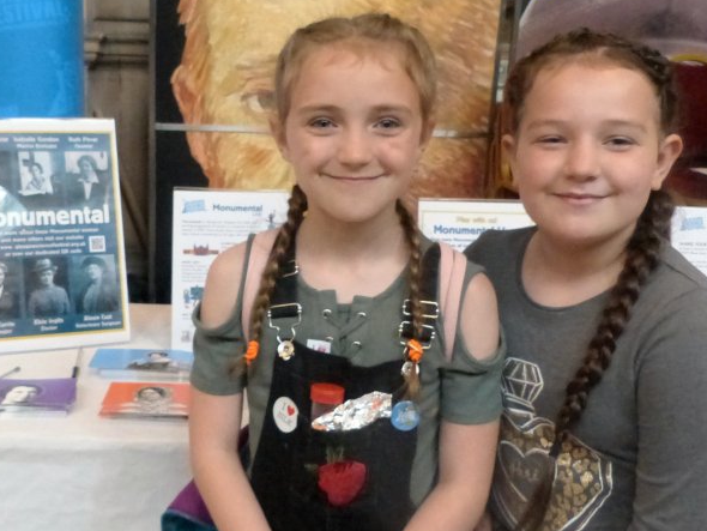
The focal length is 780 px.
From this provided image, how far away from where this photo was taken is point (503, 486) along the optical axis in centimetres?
104

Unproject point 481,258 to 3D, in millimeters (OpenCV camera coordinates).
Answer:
(170, -9, 1091)

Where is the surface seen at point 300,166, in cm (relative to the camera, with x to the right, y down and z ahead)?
(-6, -11, 89)

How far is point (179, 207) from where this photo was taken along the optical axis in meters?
1.50

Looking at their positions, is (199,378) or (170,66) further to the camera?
(170,66)

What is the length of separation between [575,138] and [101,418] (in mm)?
819

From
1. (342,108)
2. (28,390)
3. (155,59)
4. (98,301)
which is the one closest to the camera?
(342,108)

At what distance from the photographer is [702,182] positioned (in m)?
2.56

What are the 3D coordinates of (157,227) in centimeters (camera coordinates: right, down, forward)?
(-62, -12, 242)

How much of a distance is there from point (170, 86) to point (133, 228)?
834 mm

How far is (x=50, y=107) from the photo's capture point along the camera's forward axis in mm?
1726

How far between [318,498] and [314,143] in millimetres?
422

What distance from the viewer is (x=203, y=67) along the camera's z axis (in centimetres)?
228

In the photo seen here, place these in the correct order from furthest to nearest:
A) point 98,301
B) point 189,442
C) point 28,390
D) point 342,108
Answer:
point 98,301
point 28,390
point 189,442
point 342,108

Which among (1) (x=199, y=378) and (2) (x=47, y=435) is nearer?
(1) (x=199, y=378)

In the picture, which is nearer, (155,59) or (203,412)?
(203,412)

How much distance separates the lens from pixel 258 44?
7.45 feet

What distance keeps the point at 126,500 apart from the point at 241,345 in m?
0.43

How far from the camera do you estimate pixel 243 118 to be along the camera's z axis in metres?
2.32

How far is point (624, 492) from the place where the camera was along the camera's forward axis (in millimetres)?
951

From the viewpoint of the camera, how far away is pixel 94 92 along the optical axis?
115 inches

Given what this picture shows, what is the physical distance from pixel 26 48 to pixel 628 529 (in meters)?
1.51

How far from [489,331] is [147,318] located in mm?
1015
